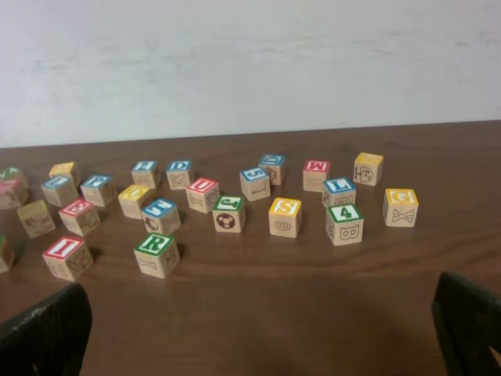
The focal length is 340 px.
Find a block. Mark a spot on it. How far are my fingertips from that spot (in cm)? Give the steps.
Where the fingertips would meet: pixel (253, 310), depth ~ 9.5 cm
Block: pixel (157, 252), depth ~ 32.0 cm
Forward = object depth - fingertip depth = 32.0 - 9.5 = 22.5 cm
Right of the fingertips ~ -9.2 cm
Down from the fingertips ~ 2.7 cm
Straight-line distance = sqrt(forward**2 + right**2 + down**2) = sqrt(22.5**2 + (-9.2)**2 + 2.7**2) = 24.5 cm
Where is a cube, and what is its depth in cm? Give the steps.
Location: (344, 219)
Opposite edges: (344, 204), (344, 243)
Apparent span = 243 - 204 = 39 px
Real span ~ 4.1 cm
Depth = focal length * real span / apparent span = 340 * 4.1 / 39 = 35.7 cm
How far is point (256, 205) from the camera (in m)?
0.42
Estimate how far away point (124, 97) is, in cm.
60.1
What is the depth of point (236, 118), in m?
0.61
